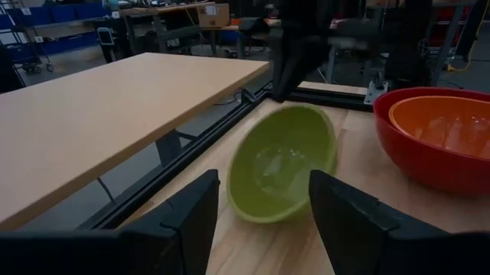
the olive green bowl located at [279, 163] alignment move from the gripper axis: Right 4.3 cm and down 11.9 cm
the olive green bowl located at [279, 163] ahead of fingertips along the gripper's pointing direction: 27.1 cm
